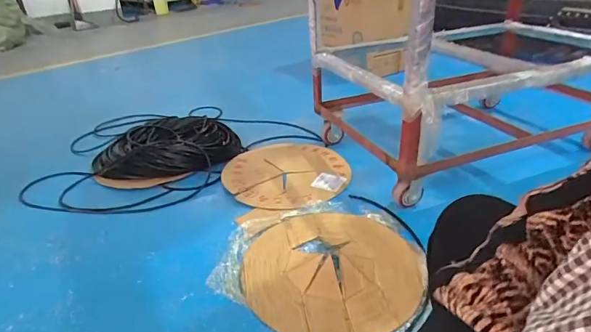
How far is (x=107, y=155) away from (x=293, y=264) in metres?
0.90

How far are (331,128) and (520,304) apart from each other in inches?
52.64

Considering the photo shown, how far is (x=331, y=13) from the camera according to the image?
2527 mm

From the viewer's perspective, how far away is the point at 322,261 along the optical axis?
1048mm

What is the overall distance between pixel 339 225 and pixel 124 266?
0.62m

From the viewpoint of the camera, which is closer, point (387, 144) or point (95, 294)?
point (95, 294)

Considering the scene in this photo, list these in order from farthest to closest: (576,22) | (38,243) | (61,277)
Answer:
(576,22)
(38,243)
(61,277)

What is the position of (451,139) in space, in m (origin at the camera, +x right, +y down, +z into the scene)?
(0.582, -0.097, 1.506)

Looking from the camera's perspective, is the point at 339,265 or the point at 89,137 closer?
the point at 339,265

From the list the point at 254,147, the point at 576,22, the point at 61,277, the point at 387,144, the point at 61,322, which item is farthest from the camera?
the point at 576,22

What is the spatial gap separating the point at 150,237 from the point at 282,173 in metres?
0.51

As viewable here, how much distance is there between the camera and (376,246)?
1121 millimetres

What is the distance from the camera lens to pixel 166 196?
4.565ft

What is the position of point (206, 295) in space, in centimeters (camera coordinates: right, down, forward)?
(-22.0, 32.1, 99.9)

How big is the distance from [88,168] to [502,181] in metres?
1.60

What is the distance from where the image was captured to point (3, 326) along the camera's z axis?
0.94 meters

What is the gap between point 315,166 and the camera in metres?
1.51

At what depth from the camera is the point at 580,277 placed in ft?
0.75

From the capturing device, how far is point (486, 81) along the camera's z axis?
1122mm

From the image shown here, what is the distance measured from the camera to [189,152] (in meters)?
1.51

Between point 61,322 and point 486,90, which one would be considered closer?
point 61,322

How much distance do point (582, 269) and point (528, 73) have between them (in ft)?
3.71

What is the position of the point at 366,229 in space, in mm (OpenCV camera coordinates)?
(207, 186, 1189)
